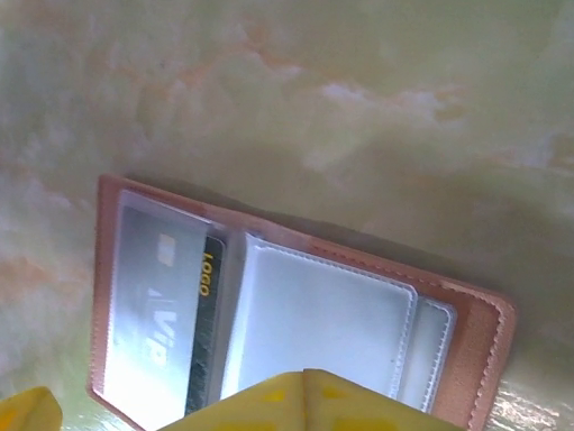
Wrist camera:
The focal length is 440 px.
[INFO] range to the surface at [205, 230]: 15.1 cm.
[INFO] closest between the surface at [271, 82] and the surface at [60, 165]: The surface at [271, 82].
[INFO] nearer item, the surface at [93, 188] vs the surface at [291, 106]: The surface at [291, 106].
[INFO] range the surface at [93, 188] to the surface at [205, 230]: 7.5 cm.
